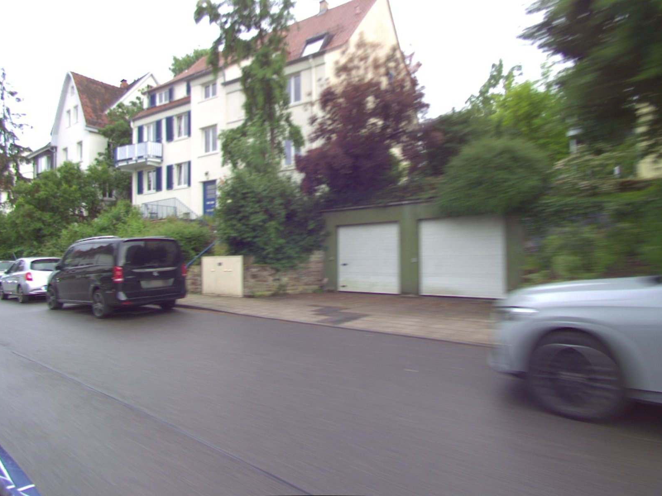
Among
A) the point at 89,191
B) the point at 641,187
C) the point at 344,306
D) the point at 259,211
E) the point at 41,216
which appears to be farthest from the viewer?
the point at 89,191

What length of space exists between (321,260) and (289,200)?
101 inches

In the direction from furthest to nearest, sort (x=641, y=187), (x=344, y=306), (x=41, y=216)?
(x=41, y=216)
(x=641, y=187)
(x=344, y=306)

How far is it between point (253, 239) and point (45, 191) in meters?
19.9

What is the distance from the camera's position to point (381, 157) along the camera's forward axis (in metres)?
12.1

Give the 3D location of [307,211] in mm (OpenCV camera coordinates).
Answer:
(-831, -1275, 14606)

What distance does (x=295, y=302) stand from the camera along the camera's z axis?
10.6 metres

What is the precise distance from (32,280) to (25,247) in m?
14.1

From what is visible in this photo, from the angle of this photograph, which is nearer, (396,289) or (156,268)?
(156,268)

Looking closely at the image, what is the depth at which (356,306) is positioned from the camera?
9.71 m

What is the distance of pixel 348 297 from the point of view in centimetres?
1152

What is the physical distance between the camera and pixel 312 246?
14269 millimetres

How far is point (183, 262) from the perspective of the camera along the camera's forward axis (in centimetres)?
1051

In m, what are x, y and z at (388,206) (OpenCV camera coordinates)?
(1.78, -1.26, 12.85)

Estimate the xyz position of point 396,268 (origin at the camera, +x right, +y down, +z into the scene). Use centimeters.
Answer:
(202, 62, 1286)

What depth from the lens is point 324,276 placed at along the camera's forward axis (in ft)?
47.0

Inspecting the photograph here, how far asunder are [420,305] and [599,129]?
194 inches

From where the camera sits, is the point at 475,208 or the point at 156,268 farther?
the point at 475,208

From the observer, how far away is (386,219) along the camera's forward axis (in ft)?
42.8

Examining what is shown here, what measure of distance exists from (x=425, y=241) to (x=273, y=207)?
495 cm

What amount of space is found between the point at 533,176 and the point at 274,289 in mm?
7831

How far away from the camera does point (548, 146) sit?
1164 centimetres
